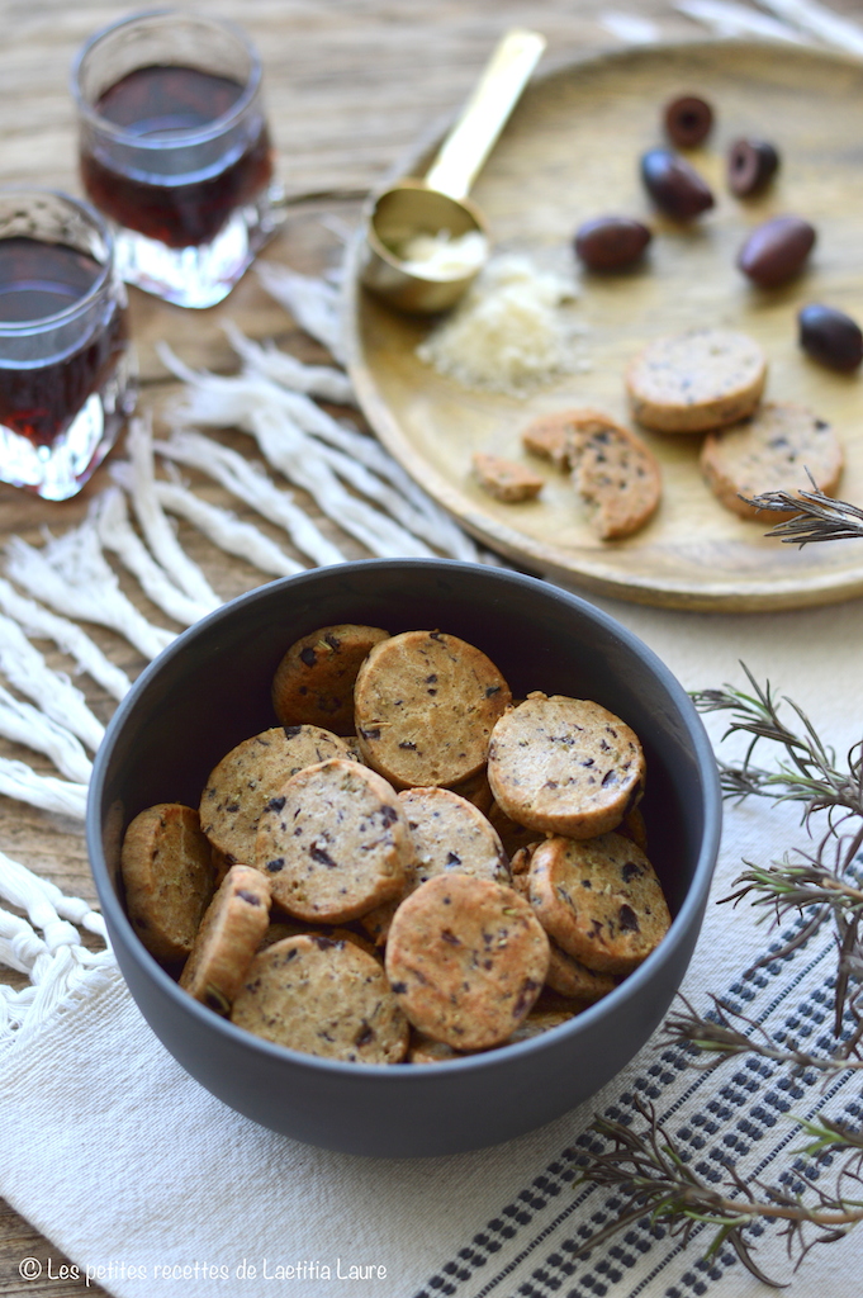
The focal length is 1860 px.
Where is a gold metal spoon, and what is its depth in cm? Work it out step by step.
Location: (445, 198)
Edges: (393, 304), (526, 32)
Size in pixels = sqrt((526 - 393)**2 + (304 - 32)**2) = 303 px
Physical size ~ 9.8 cm
Depth = focal length * physical size / size in pixels = 1860 * 9.8 / 303 = 60.2 cm
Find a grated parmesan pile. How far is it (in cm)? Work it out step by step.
Location: (505, 328)
Edges: (440, 373), (573, 282)
Size in pixels = sqrt((573 - 440)**2 + (373 - 282)**2) = 161 px
Physical size ~ 5.0 cm
Depth = focal length * physical size / size in pixels = 1860 * 5.0 / 161 = 57.8 cm
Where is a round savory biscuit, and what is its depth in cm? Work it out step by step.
Location: (322, 1002)
Edges: (247, 975), (408, 1029)
Size in pixels = sqrt((408 - 247)**2 + (1029 - 975)**2) = 170 px
Physical size ~ 3.6 cm
Depth = focal length * physical size / size in pixels = 1860 * 3.6 / 170 = 39.4 cm
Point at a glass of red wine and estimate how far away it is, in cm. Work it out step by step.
Location: (175, 151)
Edges: (152, 13), (204, 304)
Size in pixels = sqrt((204 - 152)**2 + (304 - 13)**2) = 296 px
Physical size ~ 9.3 cm
Depth = focal length * physical size / size in pixels = 1860 * 9.3 / 296 = 58.4 cm
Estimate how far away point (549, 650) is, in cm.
45.2
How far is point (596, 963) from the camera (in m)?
0.410
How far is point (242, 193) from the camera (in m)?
0.583
